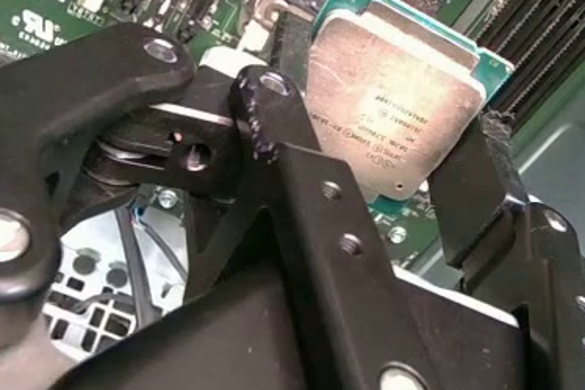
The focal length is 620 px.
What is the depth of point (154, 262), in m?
0.302
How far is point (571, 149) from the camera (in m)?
0.231
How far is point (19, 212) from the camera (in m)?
0.066
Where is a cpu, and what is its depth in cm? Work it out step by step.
Position in the image: (399, 94)
Opposite edges: (310, 55), (456, 140)
Size in the image = √((456 - 310)² + (140 - 55)²) = 169 px
Real size ≈ 3.9 cm
Depth = focal length · real size / size in the image = 620 · 3.9 / 169 = 14.3 cm
